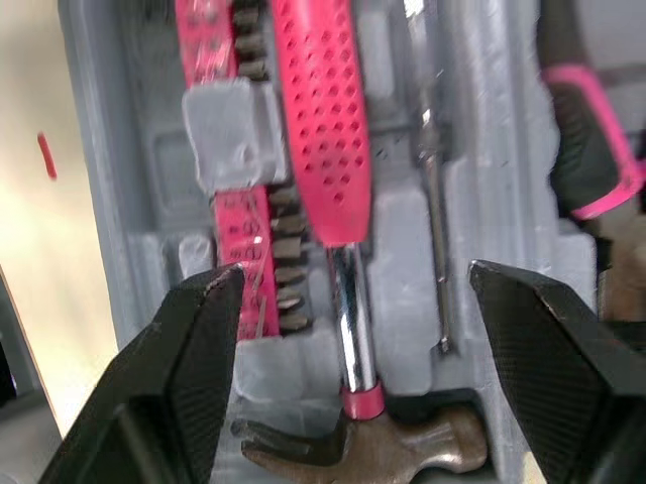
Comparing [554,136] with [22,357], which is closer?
[554,136]

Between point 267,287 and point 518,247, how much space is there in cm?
7.4

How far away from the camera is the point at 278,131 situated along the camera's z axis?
120 mm

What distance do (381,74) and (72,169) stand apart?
108 mm

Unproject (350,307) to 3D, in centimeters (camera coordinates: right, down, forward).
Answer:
(0.8, 1.9, 12.0)

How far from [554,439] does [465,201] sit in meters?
0.062

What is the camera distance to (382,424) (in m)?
0.124

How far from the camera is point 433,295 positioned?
0.381ft

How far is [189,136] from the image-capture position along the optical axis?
127 millimetres

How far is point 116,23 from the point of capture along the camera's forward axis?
0.123 metres

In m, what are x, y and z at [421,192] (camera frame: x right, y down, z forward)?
(0.027, -0.015, 0.113)

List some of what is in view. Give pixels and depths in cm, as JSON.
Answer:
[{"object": "pink bit strip", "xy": [242, 222], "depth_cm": 12.1}]

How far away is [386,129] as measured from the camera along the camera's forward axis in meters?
0.115

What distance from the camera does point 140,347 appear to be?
0.209ft

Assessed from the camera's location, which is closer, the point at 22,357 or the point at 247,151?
the point at 247,151

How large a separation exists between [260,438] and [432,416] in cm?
5.6

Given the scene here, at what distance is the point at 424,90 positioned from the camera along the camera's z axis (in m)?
0.110
